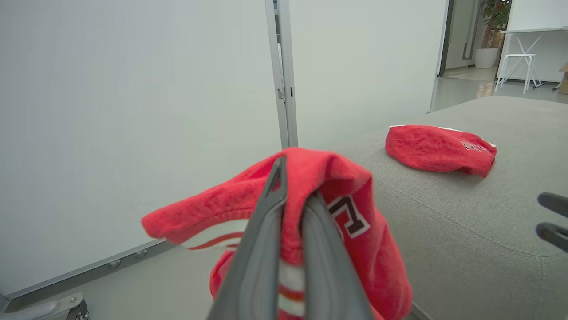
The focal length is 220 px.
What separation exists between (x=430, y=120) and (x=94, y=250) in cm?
117.9

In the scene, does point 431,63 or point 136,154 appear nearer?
point 136,154

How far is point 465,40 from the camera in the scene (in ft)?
12.046

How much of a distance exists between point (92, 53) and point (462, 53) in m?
5.105

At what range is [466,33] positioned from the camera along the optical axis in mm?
3624

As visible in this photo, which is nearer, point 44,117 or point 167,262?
point 44,117

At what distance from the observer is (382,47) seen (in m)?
0.958

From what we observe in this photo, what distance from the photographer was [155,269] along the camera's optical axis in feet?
2.345

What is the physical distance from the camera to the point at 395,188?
46.8cm

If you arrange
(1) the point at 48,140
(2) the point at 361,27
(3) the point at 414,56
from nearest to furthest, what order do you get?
(1) the point at 48,140 < (2) the point at 361,27 < (3) the point at 414,56

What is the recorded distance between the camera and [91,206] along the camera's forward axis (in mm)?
614

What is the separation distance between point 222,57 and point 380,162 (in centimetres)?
54.9

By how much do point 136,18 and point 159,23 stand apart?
0.052 meters

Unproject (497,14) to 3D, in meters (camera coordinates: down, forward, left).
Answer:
(-2.360, 3.454, -3.631)

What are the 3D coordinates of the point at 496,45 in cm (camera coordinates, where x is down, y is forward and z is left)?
(-190.0, 360.5, -372.5)

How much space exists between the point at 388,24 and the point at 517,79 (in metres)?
2.998

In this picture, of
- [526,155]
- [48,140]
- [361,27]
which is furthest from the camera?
[361,27]

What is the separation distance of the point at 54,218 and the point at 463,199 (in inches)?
39.22

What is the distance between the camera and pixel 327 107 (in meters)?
0.921

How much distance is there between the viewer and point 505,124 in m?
0.631

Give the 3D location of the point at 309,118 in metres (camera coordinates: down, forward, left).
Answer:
(-0.142, 0.897, -0.107)

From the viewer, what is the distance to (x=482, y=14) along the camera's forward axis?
3.617 metres
